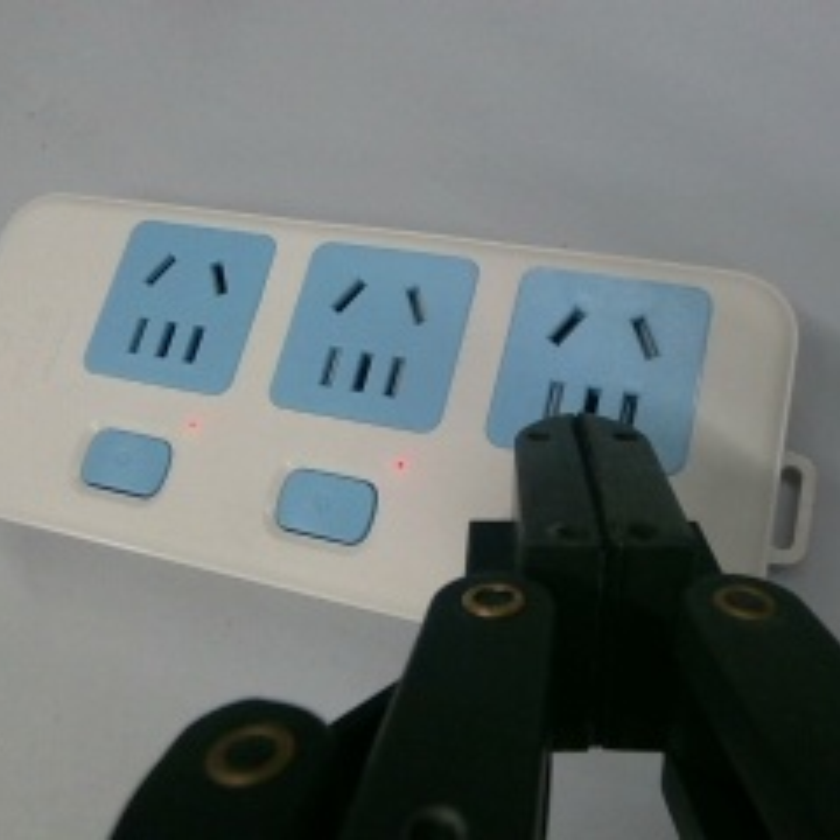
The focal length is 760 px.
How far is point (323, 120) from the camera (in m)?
0.191
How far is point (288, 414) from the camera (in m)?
0.138
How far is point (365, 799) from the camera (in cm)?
4.9
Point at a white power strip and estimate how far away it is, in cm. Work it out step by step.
Pixel: (243, 393)
Edges: (346, 601), (389, 233)
Apparent span = sqrt((389 - 346)^2 + (601 - 233)^2) = 371 px
Physical span: about 6.8 cm
Depth = focal length * physical span / apparent span = 760 * 6.8 / 371 = 13.9 cm
